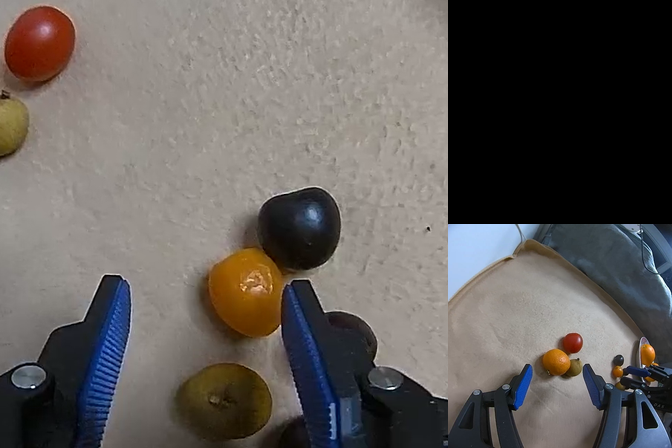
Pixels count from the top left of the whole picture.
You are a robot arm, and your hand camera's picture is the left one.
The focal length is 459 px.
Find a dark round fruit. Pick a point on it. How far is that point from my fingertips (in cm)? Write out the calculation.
Where the fingertips would meet: pixel (206, 301), depth ≈ 12.9 cm
Dark round fruit: pixel (298, 227), depth ≈ 13.6 cm
Ahead = object depth - fingertip depth = 13.6 - 12.9 = 0.7 cm
Right of the fingertips ≈ 2.8 cm
Down from the fingertips ≈ -2.1 cm
Distance = √(ahead² + right² + down²) = √(0.7² + 2.8² + (-2.1)²) = 3.6 cm
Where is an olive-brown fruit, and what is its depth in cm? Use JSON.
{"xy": [222, 400], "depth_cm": 12.7}
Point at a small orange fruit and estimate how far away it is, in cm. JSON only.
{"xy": [244, 292], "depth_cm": 13.6}
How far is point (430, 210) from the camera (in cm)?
14.7
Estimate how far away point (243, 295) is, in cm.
13.6
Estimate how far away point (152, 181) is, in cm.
16.9
